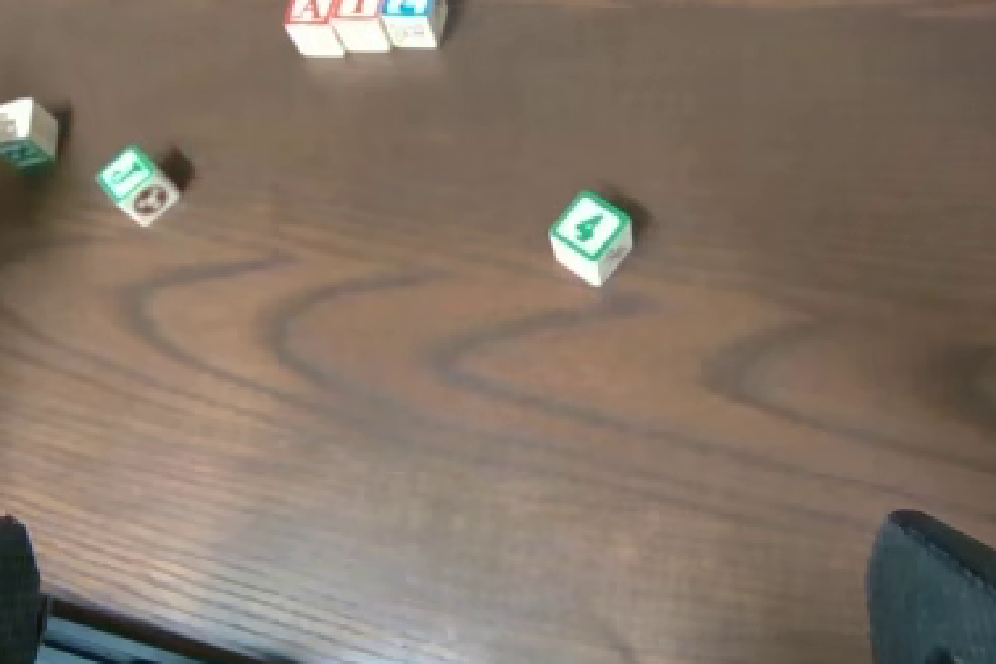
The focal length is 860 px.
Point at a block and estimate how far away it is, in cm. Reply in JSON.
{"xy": [591, 235], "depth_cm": 41.2}
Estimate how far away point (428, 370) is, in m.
0.437
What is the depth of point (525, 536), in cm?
39.3
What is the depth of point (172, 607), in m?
0.421
